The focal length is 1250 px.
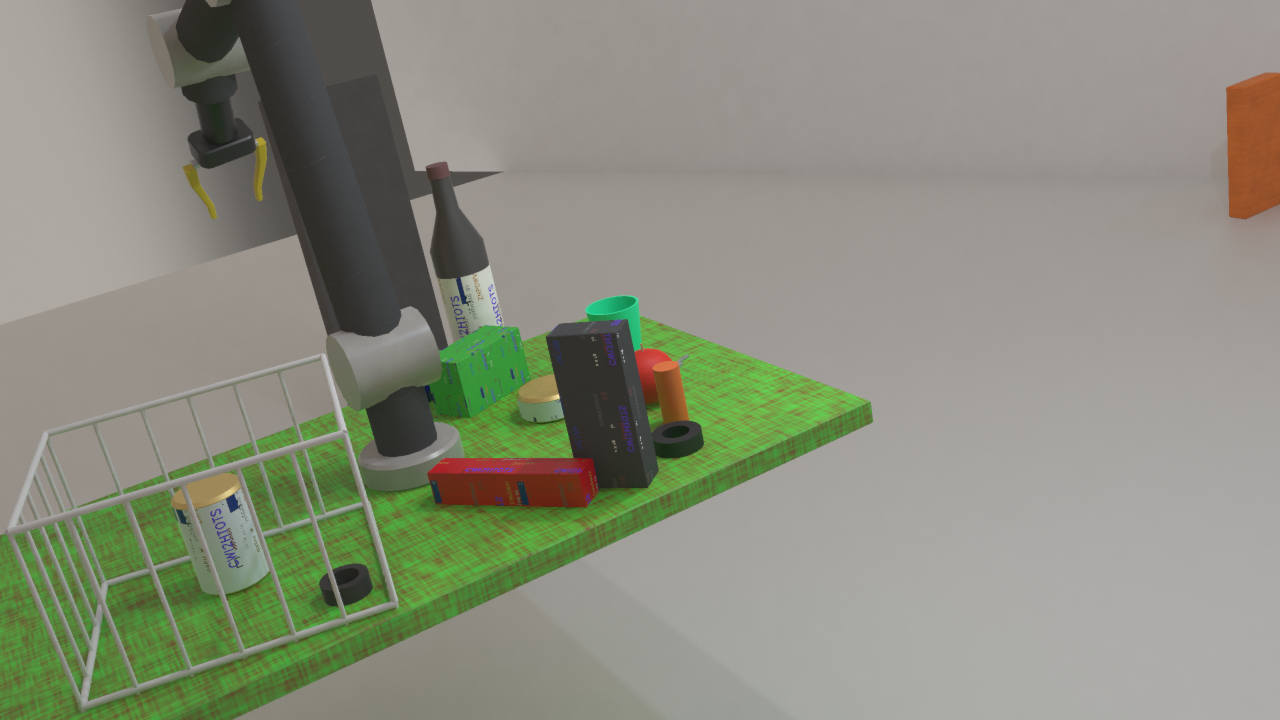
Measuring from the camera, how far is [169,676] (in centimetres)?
115.7

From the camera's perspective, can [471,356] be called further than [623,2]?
No

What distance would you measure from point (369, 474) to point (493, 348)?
10.74 inches

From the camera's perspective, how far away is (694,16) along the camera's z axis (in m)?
5.192

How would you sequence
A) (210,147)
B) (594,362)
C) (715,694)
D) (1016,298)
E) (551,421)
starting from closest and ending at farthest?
(594,362)
(551,421)
(210,147)
(715,694)
(1016,298)

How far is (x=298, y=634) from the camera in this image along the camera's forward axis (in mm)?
1184

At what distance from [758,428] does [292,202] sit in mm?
2037

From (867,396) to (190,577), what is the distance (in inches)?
75.91

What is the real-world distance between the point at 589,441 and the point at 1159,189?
3266 millimetres

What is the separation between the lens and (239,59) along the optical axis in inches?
63.66

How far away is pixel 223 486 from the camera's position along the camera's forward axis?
1287 millimetres

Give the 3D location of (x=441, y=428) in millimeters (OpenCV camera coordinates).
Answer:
(-242, 84, 1523)

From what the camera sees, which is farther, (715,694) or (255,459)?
(715,694)

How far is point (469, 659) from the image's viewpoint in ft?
7.382

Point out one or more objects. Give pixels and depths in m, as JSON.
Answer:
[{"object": "box", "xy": [604, 401], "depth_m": 1.319}]

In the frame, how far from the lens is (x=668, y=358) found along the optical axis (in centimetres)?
154.6

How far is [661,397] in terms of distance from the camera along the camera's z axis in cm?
146.8

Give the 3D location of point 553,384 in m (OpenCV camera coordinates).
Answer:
(-0.110, 0.031, 1.589)
